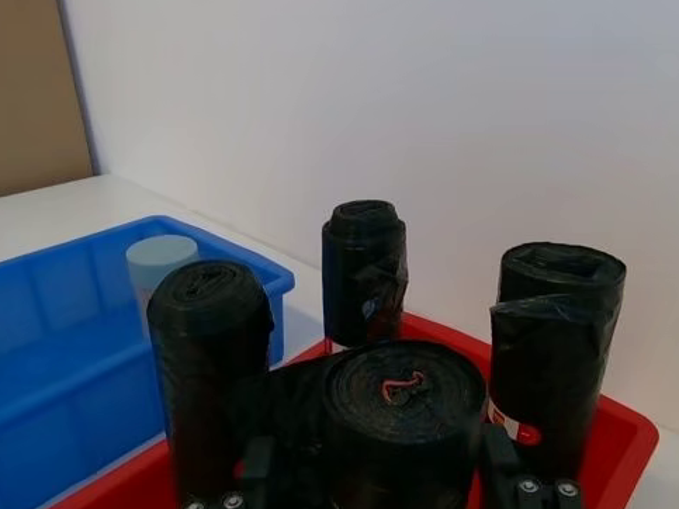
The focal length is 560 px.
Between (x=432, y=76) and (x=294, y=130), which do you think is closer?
(x=432, y=76)

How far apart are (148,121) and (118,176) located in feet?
0.465

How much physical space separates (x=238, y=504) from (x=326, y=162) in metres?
0.386

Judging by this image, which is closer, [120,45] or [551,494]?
[551,494]

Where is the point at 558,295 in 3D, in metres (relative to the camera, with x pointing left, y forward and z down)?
(-0.080, 0.197, 0.015)

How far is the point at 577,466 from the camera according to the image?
0.238 metres

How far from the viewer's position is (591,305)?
19.5 cm

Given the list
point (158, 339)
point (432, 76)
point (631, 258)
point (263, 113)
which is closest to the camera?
point (158, 339)

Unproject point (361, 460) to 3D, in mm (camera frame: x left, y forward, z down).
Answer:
(-6, 136, 52)

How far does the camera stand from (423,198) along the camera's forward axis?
0.433m

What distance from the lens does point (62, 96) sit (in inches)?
29.84

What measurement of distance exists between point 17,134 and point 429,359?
0.746 metres

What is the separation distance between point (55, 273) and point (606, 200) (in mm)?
397

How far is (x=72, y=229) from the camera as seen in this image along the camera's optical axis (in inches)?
25.32

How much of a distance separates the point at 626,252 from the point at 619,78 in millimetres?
104

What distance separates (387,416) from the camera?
0.450 feet

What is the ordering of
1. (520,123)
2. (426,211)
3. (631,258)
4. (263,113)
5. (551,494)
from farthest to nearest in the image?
(263,113), (426,211), (520,123), (631,258), (551,494)

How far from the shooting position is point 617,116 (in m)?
0.314

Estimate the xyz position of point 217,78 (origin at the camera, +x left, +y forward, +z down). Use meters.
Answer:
(0.121, 0.564, -0.176)

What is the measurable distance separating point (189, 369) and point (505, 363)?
0.396 feet

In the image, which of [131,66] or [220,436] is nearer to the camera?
[220,436]

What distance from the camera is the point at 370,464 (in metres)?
0.134

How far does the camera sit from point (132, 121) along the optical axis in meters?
0.714
